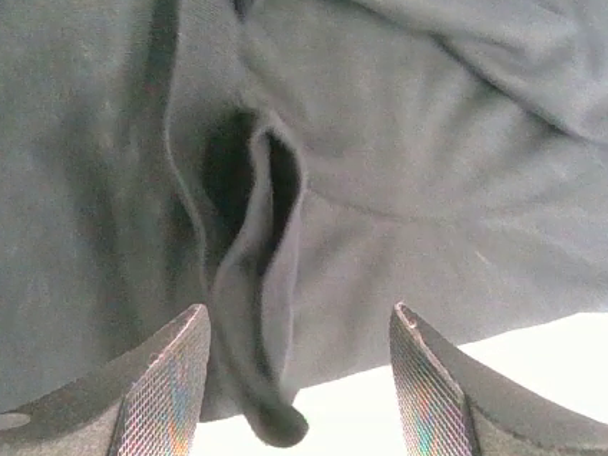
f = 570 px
Operator: Horizontal alignment with the black t-shirt near (15, 154) requires moving which way, left or right?
Robot: left
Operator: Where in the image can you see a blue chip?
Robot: not found
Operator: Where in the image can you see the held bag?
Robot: no held bag in this image
